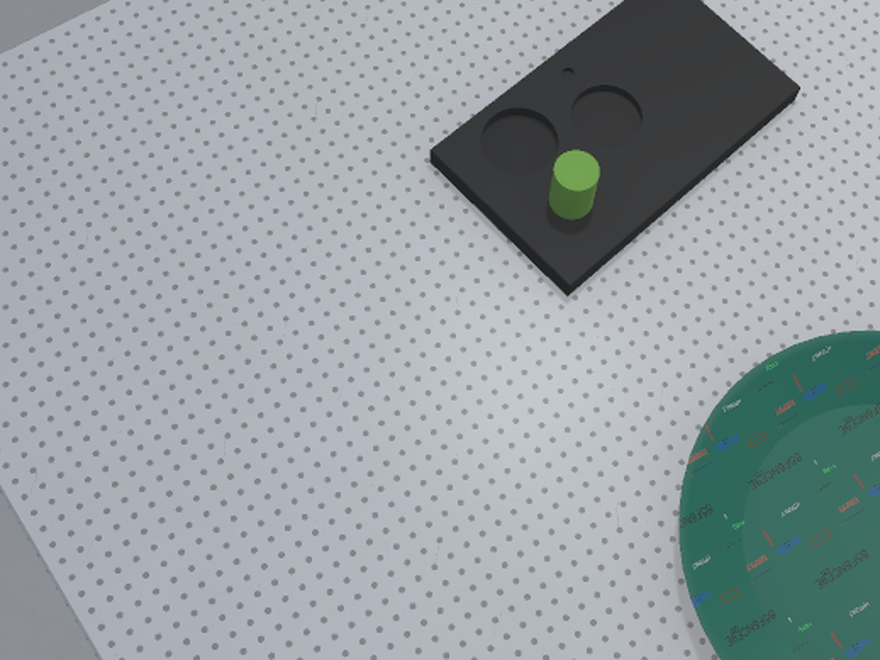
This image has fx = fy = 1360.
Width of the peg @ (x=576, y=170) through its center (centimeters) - 2.6 cm
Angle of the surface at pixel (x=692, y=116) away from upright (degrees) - 90 deg
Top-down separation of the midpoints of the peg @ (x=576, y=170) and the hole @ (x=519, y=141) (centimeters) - 4.9 cm
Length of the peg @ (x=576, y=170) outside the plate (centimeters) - 3.6 cm
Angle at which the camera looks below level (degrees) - 68 deg
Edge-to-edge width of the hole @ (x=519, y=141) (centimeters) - 4.7 cm
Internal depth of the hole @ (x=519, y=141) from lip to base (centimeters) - 0.9 cm
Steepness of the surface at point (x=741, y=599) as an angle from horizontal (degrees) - 25 deg
